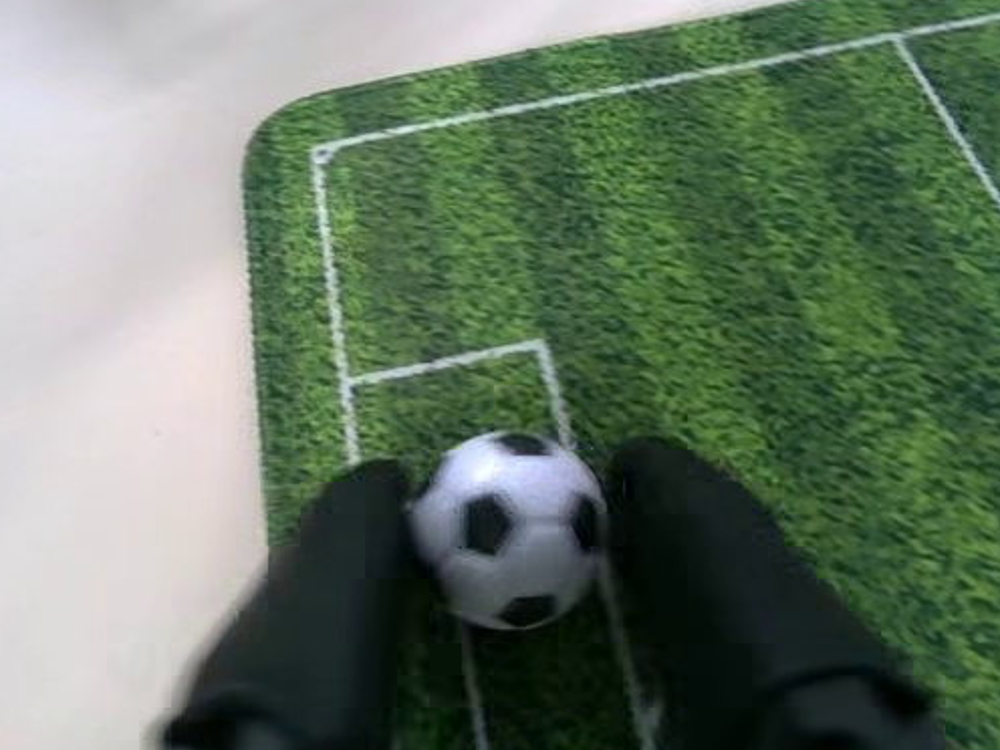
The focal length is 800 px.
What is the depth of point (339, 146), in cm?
13.7
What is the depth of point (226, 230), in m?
0.133
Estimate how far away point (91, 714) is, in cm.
10.1
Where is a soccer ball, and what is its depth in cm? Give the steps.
Position in the image: (509, 517)
Opposite edges: (464, 442), (562, 611)
Span in pixels = sqrt((562 - 464)^2 + (611 - 442)^2) = 195 px
Actual span: about 2.1 cm
Distance = focal length * actual span / span in pixels = 800 * 2.1 / 195 = 8.6 cm
